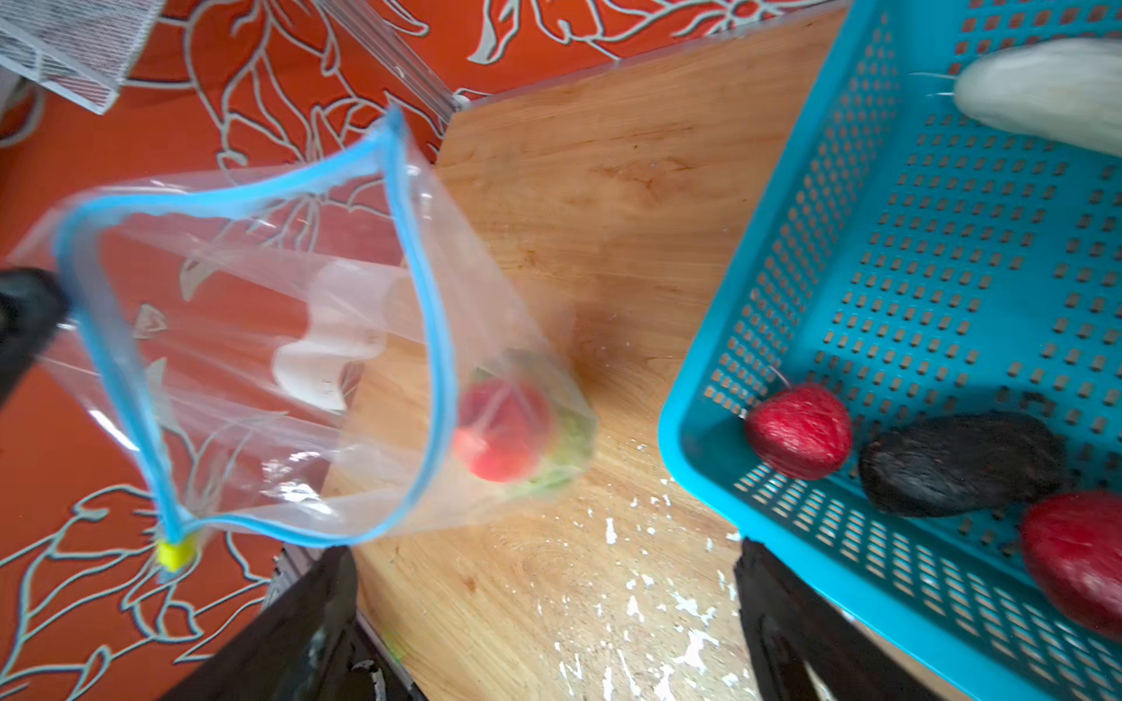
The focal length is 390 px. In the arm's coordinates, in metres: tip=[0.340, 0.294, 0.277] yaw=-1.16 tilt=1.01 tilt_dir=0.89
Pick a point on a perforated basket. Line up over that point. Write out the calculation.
Perforated basket: pixel (910, 243)
Going straight down, the gripper lands at: (752, 524)
Error right in the image ~ 0.135 m
Error up in the image ~ 0.171 m
Image right, in the arm's axes = (cos(yaw), sin(yaw)) = (cos(-1.16), sin(-1.16)) = (0.399, -0.917)
Image up, in the arm's axes = (-sin(yaw), cos(yaw)) = (0.917, 0.399)
Move = error right * image right + error up * image up = 0.135 * (0.399, -0.917) + 0.171 * (0.917, 0.399) = (0.211, -0.056) m
Goal = tip + move = (0.340, 0.294) + (0.211, -0.056) = (0.551, 0.238) m
Distance to move = sqrt(0.211**2 + (-0.056)**2) = 0.218 m
Already lined up (within 0.02 m)? 0.218 >= 0.02, so no
